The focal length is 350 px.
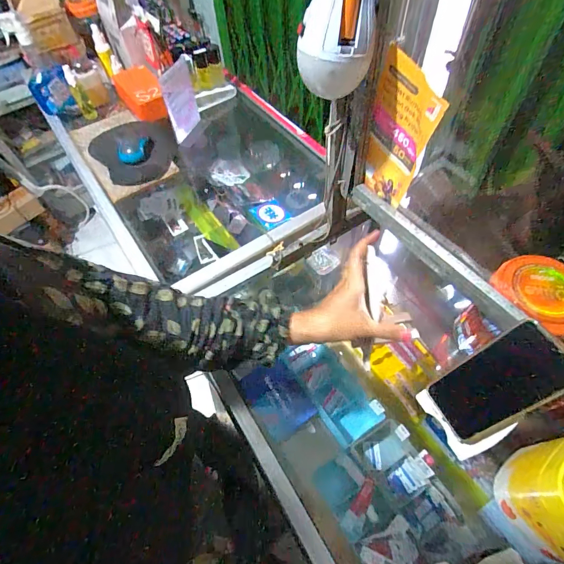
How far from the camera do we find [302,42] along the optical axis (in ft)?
1.145

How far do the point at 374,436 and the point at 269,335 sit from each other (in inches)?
13.50

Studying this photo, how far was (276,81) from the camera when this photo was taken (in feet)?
5.271

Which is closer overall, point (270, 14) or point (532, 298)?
point (532, 298)

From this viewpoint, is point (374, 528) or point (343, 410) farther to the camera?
point (343, 410)

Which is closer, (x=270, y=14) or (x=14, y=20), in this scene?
(x=14, y=20)

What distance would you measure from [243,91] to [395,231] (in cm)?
70.6

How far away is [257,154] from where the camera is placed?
1.245m

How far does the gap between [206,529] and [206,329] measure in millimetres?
209

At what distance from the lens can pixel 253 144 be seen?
3.899 ft

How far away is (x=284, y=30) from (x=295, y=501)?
1.627 metres

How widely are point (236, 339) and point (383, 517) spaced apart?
386 millimetres

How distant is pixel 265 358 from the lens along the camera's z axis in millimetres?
419

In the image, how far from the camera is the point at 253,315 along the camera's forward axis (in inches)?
16.15

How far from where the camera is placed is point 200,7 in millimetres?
1522

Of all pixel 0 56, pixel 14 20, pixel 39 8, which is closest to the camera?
pixel 14 20

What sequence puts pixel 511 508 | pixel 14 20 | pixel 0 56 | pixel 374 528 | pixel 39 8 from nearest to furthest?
pixel 511 508 → pixel 374 528 → pixel 14 20 → pixel 39 8 → pixel 0 56

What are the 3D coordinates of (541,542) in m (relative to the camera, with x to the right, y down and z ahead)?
(0.290, 0.292, 0.394)

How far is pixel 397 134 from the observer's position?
42.4 cm

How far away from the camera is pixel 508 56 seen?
80.0 centimetres

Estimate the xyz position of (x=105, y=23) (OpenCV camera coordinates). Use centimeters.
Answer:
(-45.9, -67.3, 91.4)

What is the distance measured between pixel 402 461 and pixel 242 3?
1706mm

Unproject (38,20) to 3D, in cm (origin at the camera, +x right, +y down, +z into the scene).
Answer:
(-57.9, -62.1, 83.5)
